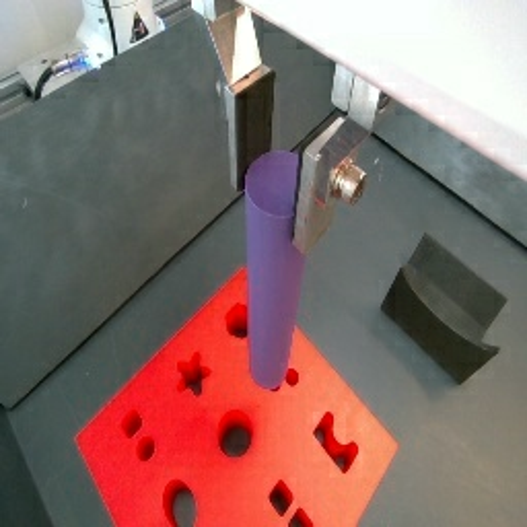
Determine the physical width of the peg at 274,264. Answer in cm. My estimate is 2.9 centimetres.
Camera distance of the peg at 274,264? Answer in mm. 164 millimetres or so.
